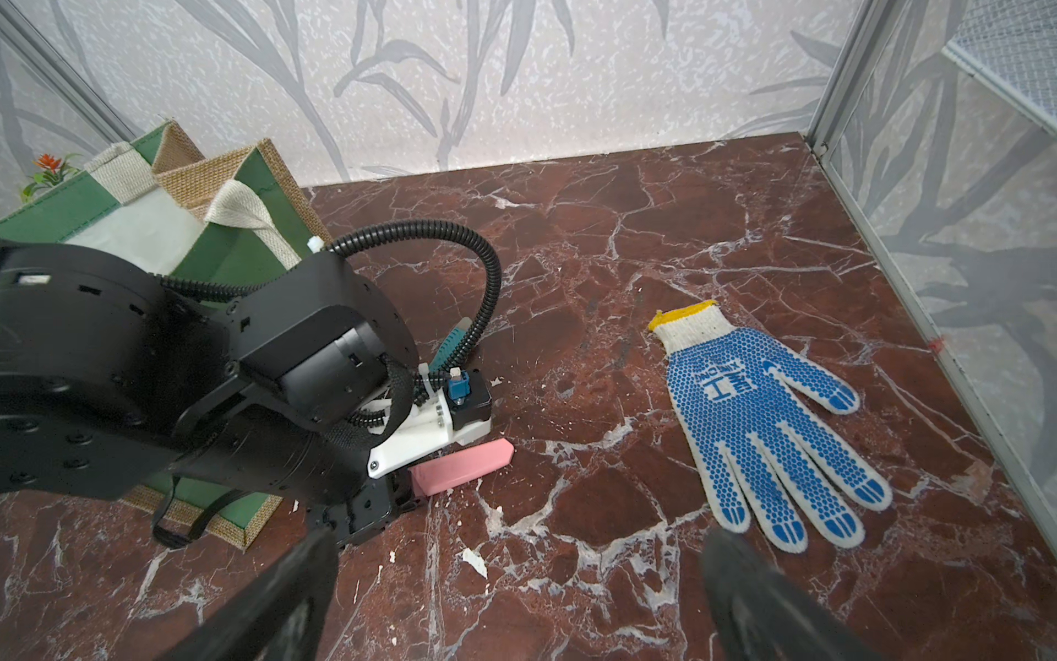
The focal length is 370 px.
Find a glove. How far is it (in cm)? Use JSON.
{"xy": [761, 444], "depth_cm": 31.7}
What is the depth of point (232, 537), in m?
0.344
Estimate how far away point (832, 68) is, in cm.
51.7
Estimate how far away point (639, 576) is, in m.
0.284
